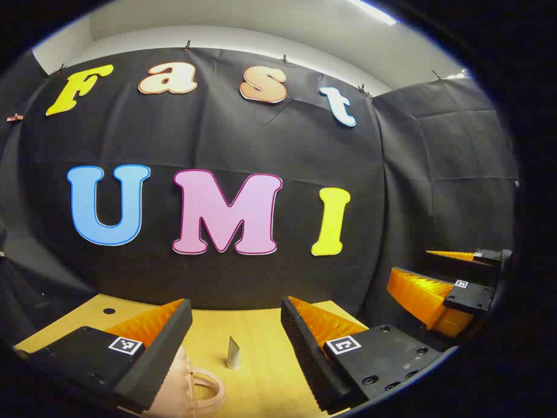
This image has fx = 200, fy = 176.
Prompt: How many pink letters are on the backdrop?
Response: Just one.

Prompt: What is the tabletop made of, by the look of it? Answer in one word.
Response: Wood

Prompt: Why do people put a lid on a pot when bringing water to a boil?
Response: A lid keeps the heat in, so the water boils sooner.

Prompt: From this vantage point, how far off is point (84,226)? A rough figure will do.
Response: Roughly 439 mm from the viewpoint.

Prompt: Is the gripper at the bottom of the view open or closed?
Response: The gripper is open, with a wide gap between its two fingers.

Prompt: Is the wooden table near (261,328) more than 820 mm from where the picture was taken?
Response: no

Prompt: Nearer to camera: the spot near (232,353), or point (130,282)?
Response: The spot near (232,353), by the look of it.

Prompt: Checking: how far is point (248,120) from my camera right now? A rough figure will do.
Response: About 688 mm from the camera.

